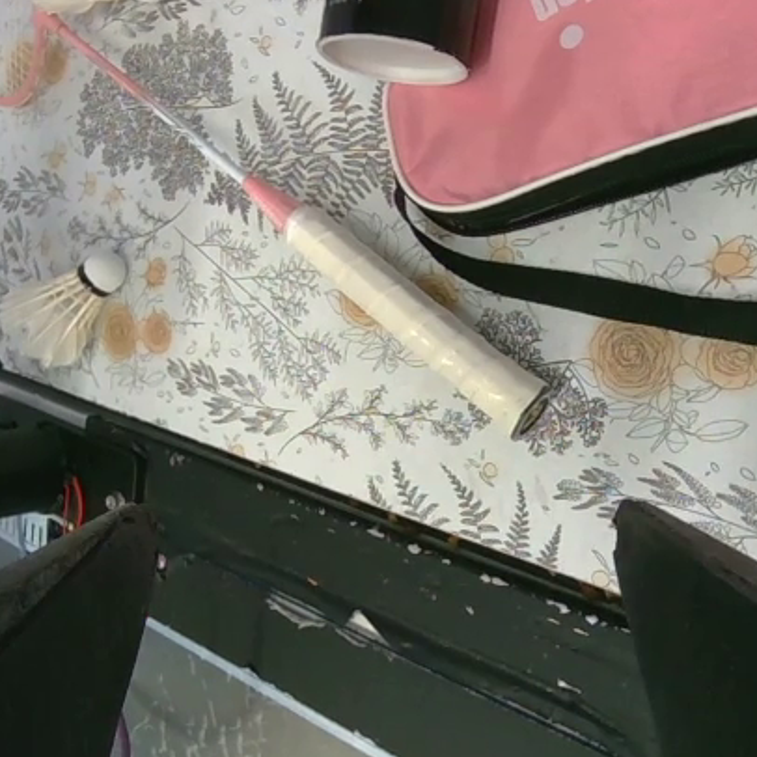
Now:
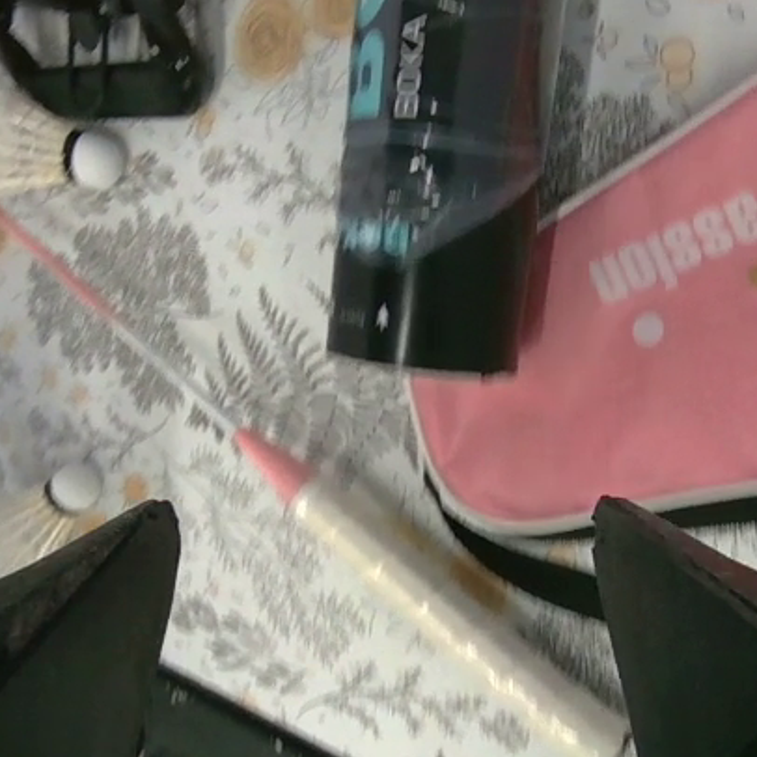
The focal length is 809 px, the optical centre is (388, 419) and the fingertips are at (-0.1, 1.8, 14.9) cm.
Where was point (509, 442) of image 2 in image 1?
[461, 145]
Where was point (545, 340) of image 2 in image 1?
[493, 60]
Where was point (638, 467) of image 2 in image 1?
[559, 146]
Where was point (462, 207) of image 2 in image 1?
out of view
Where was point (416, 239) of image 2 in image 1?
out of view
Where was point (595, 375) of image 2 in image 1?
[530, 79]
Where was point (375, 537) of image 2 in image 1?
[348, 246]
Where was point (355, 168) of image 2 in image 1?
out of view
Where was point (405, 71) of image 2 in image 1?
out of view
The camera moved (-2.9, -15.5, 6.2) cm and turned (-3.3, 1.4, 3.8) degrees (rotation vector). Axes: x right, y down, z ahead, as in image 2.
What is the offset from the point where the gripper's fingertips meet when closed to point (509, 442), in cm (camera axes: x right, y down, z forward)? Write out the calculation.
Match in image 1: (461, 145)
Lens distortion: small
Corrected for the turn = (461, 145) rotated by (3.3, -1.4, -3.8) degrees = (422, 89)
Disparity in y = 89 - 442 = -353 px
Pixels from centre = 89 - 419 = -330 px
Depth = (focal length * move down - pixels from centre * move ahead) / disparity = (809 * (-15.5) - (-330) * 6.2) / (-353) = (-12539.5 - (-2046)) / (-353) = -10493.5 / (-353) = 29.7 cm
Right of the camera = (x - centre x) * depth / focal length = (509 - 388) * 29.7 / 809 = 4.4 cm
Down from the camera = (y - centre y) * depth / focal length = (442 - 419) * 29.7 / 809 = 0.8 cm
Offset = (right, down, depth) - fingertips = (4.4, 0.8, 29.7) - (-0.1, 1.8, 14.9) = (4.5, -1.0, 14.8) cm
Between the fingers? no
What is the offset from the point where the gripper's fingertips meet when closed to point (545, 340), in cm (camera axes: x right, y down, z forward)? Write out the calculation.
Match in image 1: (493, 60)
Lens distortion: small
Corrected for the turn = (493, 60) rotated by (3.3, -1.4, -3.8) degrees = (449, -2)
Disparity in y = -2 - 340 = -342 px
Pixels from centre = -2 - 419 = -421 px
Depth = (focal length * move down - pixels from centre * move ahead) / disparity = (809 * (-15.5) - (-421) * 6.2) / (-342) = (-12539.5 - (-2610.2)) / (-342) = -9929.3 / (-342) = 29.0 cm
Right of the camera = (x - centre x) * depth / focal length = (545 - 388) * 29.0 / 809 = 5.6 cm
Down from the camera = (y - centre y) * depth / focal length = (340 - 419) * 29.0 / 809 = -2.8 cm
Offset = (right, down, depth) - fingertips = (5.6, -2.8, 29.0) - (-0.1, 1.8, 14.9) = (5.7, -4.6, 14.1) cm
Between the fingers? no
